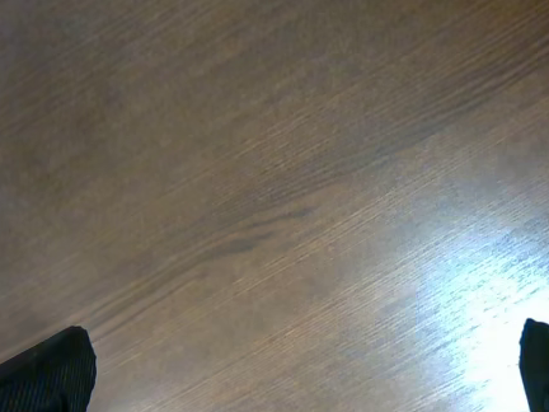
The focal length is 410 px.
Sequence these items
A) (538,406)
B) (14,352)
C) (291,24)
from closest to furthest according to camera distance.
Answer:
(538,406), (291,24), (14,352)

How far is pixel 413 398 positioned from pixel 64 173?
0.333 m

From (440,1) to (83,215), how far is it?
325mm

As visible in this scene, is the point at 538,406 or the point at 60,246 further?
the point at 60,246

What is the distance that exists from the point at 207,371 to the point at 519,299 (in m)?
0.258

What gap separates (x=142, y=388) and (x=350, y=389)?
0.550 feet

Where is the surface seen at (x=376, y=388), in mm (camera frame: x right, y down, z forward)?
(83, 148, 333)

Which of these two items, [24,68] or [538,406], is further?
[24,68]

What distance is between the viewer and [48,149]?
326mm

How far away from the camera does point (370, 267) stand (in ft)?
1.071

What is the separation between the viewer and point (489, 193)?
1.050 feet

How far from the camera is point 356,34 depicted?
31.4 centimetres

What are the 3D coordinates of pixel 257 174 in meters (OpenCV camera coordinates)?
(-0.013, -0.024, 0.324)

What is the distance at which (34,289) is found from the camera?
33.4 centimetres

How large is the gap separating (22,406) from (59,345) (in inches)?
0.51

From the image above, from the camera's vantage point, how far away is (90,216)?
0.329 meters

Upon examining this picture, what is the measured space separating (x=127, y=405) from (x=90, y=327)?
70 mm

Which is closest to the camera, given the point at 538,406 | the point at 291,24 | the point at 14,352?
the point at 538,406

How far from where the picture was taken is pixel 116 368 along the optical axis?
0.337 meters

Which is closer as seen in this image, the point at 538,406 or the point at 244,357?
the point at 538,406

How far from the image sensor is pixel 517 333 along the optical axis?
327mm

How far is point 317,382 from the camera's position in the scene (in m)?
0.334

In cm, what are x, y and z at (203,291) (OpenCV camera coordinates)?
(-5.6, 6.8, 33.1)
